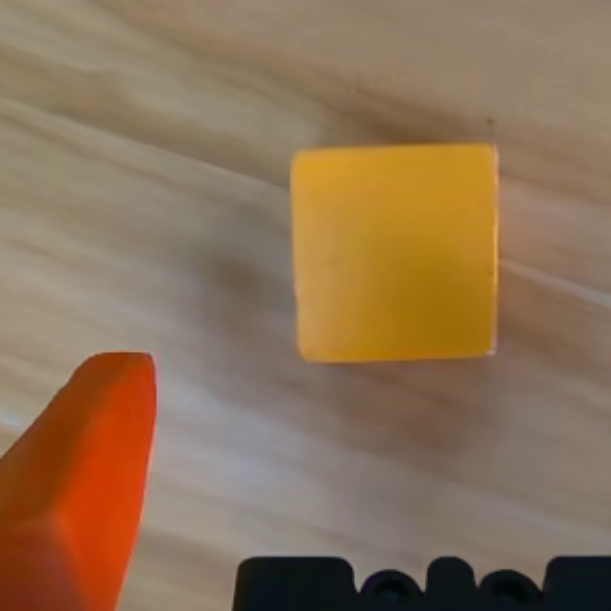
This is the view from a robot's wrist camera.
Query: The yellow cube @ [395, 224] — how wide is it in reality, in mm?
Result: About 38 mm.
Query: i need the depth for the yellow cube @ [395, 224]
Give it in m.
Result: Estimated at 0.153 m.
